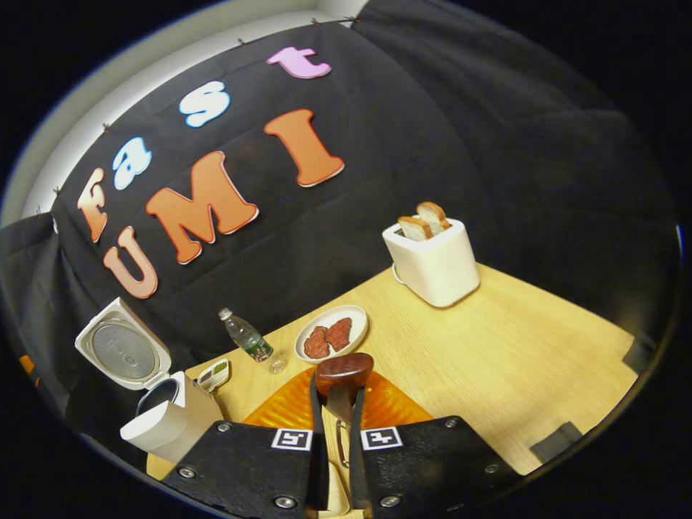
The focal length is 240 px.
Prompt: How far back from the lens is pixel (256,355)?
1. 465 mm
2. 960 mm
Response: 1

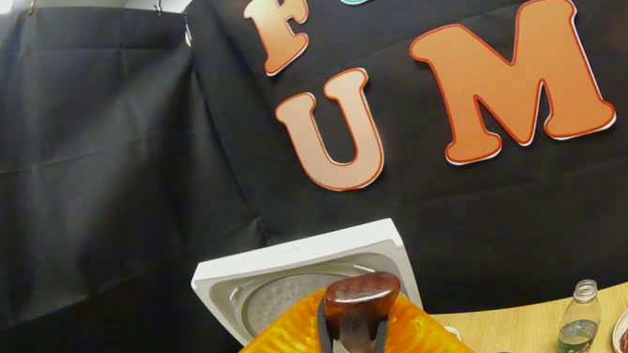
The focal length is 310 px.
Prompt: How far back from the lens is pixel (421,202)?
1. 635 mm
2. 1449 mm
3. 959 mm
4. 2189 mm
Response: 1

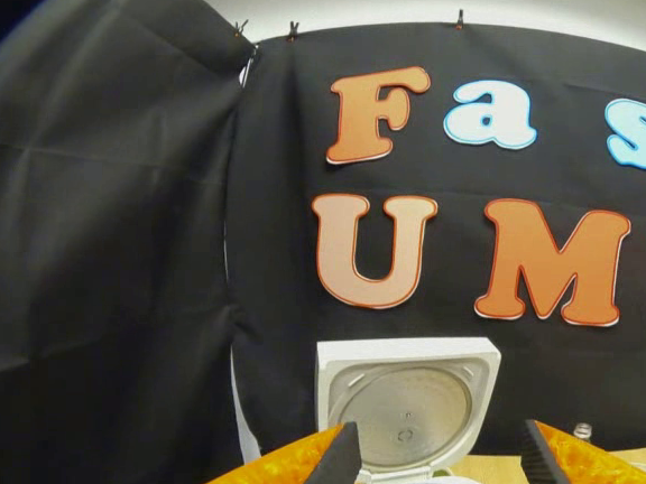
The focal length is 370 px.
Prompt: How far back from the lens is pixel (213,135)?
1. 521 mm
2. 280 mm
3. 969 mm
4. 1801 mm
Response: 3

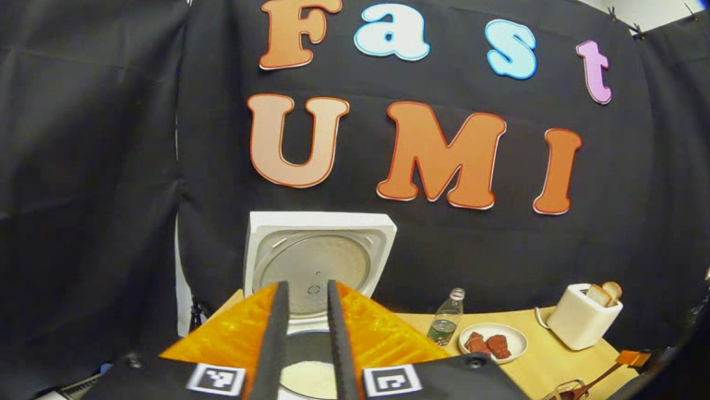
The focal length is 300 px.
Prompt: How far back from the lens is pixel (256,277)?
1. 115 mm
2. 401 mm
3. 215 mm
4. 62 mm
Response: 2

